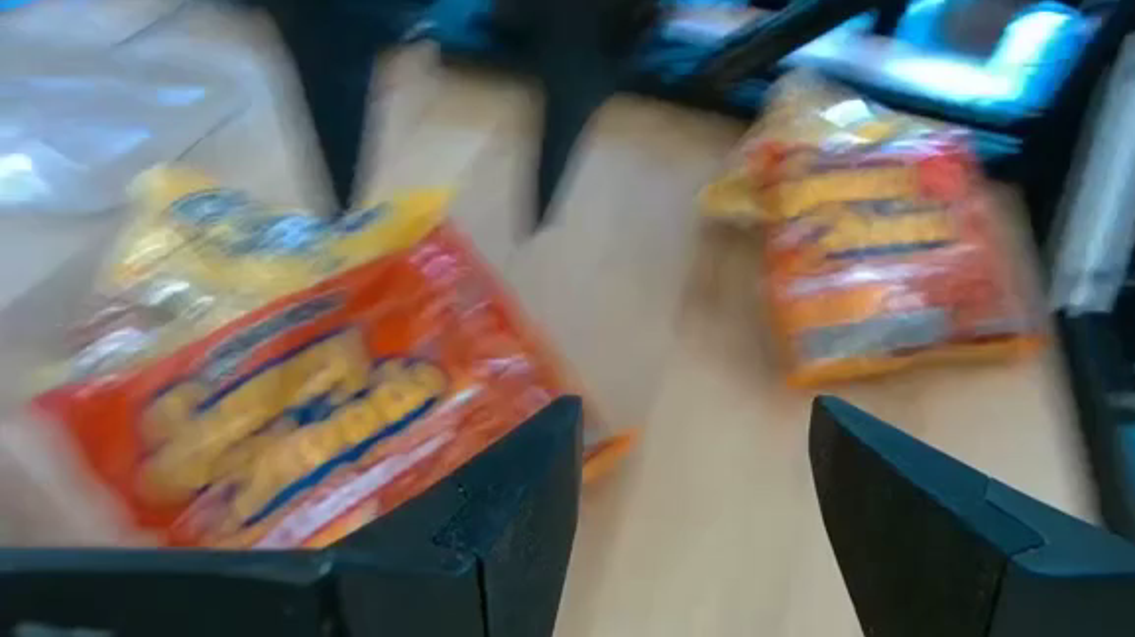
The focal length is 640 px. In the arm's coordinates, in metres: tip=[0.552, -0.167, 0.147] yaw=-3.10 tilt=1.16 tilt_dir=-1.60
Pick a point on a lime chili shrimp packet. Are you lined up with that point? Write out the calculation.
Lime chili shrimp packet: at (260, 429)
Spot straight below the gripper: below the image
Gap right in the image: about -0.115 m
Gap up in the image: about 0.051 m
Image right, in the arm's axes = (cos(yaw), sin(yaw)) = (cos(-3.10), sin(-3.10)) = (-0.999, -0.042)
Image up, in the arm's axes = (-sin(yaw), cos(yaw)) = (0.042, -0.999)
Move = gap right * image right + gap up * image up = -0.115 * (-0.999, -0.042) + 0.051 * (0.042, -0.999) = (0.117, -0.046) m
New position = tip + move = (0.552, -0.167) + (0.117, -0.046) = (0.669, -0.213) m
Distance to move = sqrt(0.117^2 + (-0.046)^2) = 0.126 m
Lined up (within 0.02 m)? 0.126 >= 0.02, so no
